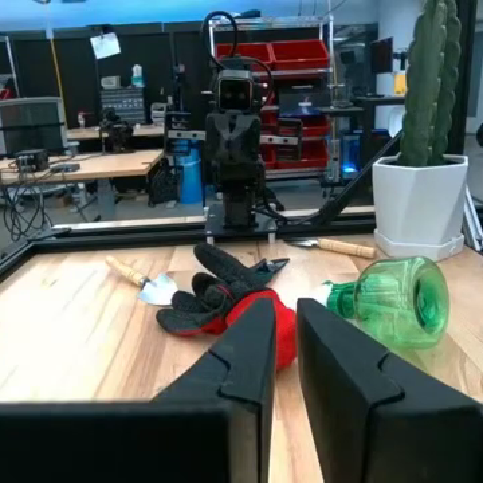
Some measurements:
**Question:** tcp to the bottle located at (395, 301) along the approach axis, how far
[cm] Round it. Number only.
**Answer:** 26

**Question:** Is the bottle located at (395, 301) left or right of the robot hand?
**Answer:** right

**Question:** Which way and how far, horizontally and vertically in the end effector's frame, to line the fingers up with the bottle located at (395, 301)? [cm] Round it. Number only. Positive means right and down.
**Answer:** [12, 13]

